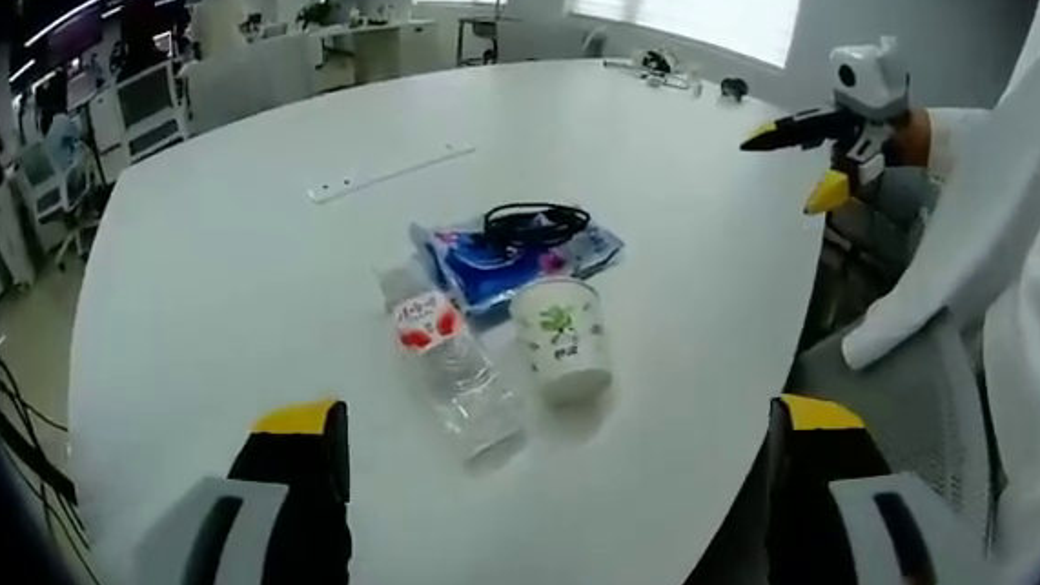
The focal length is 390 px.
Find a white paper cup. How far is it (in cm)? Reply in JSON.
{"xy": [558, 318], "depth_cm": 27.9}
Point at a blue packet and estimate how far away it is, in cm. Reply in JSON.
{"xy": [481, 276], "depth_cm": 35.2}
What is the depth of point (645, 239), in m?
0.484
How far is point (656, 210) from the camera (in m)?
0.554
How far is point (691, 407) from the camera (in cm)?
28.7
